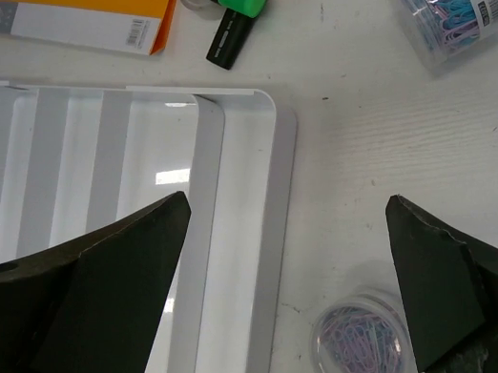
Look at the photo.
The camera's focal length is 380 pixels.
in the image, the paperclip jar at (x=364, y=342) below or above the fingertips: below
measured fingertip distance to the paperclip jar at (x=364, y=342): 4.8in
